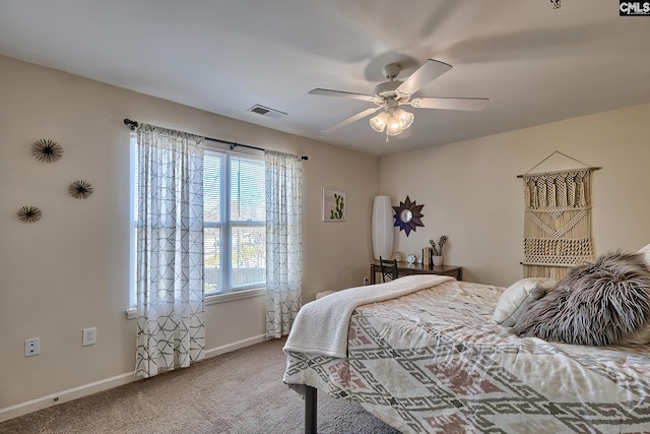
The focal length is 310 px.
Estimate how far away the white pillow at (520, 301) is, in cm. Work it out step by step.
Edge pixels: (497, 324), (545, 277)
True span ≈ 34.3 cm
Span in the image = √((545 − 497)² + (324 − 277)²) = 67 px
Depth = focal length × true span / span in the image = 310 × 34.3 / 67 = 158.7 cm
